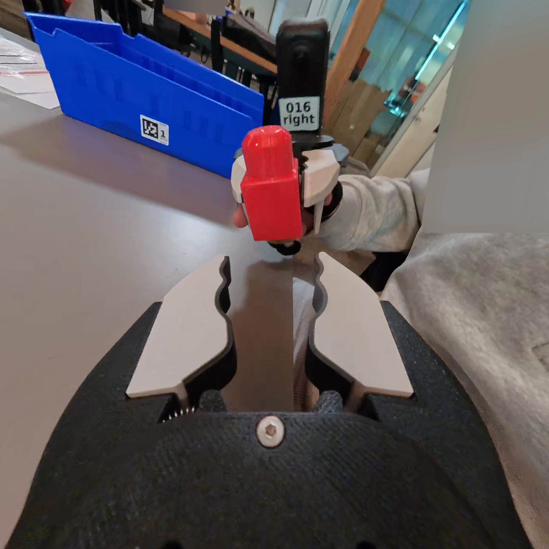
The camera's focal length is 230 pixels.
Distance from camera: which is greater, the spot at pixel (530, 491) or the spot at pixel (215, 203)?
the spot at pixel (215, 203)

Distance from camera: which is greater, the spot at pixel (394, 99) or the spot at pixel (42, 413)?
the spot at pixel (394, 99)

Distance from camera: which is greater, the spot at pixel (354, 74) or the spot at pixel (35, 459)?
the spot at pixel (354, 74)

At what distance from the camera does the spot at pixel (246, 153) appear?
4.8 in

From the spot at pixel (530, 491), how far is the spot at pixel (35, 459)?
11.1 in

